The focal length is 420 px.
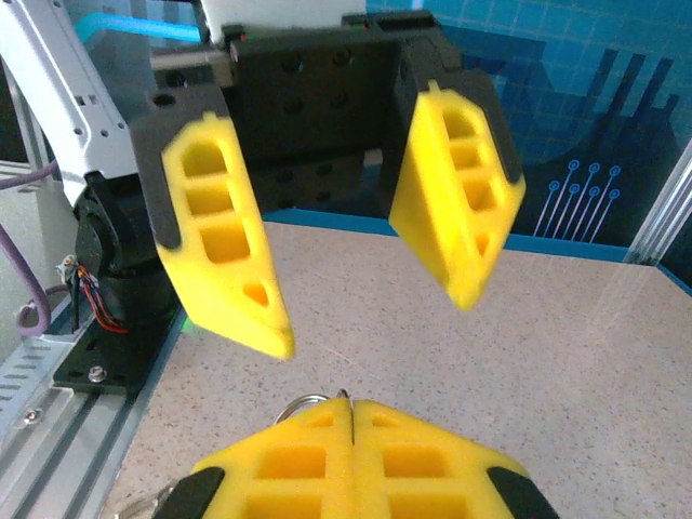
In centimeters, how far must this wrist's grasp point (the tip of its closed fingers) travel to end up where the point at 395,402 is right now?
31.0

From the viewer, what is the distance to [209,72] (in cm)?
12.6

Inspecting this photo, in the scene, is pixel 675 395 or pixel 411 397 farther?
pixel 675 395

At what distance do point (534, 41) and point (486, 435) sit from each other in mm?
534

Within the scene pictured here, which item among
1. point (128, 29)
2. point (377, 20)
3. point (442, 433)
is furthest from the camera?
point (128, 29)

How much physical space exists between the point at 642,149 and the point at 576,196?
0.117 meters

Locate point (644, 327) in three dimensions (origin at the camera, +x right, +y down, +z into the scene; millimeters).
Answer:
(391, 83, 550)

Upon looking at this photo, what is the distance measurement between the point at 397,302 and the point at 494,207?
1.311 feet

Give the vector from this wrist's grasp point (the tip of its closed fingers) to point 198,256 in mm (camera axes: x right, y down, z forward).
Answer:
(-37, -36, 8)

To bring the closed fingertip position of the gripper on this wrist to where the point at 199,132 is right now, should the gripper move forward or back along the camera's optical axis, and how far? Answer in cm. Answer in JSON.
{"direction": "forward", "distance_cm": 1.8}

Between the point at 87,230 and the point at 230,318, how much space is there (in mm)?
298

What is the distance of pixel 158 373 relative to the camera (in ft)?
1.230

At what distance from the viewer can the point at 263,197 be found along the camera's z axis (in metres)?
0.161

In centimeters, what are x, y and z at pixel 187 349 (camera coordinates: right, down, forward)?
(-15.3, 8.2, 40.3)

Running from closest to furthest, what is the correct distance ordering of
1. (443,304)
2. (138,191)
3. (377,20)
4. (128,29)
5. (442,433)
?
(442,433)
(377,20)
(138,191)
(443,304)
(128,29)

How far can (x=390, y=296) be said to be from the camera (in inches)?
20.65

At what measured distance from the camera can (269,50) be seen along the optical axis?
11.9 cm

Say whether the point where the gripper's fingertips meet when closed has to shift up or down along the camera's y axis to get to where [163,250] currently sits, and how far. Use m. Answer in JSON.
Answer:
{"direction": "up", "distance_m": 0.038}

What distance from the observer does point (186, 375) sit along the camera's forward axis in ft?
1.237

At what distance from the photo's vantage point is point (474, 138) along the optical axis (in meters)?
0.126

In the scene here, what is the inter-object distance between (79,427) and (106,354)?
69mm

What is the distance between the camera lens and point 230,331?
106 mm

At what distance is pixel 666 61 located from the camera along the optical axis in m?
0.609

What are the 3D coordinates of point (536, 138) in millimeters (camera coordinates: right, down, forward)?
(298, -197, 664)

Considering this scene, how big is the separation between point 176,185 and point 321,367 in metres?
0.328

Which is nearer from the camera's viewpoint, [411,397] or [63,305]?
[411,397]

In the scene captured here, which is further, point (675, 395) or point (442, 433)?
point (675, 395)
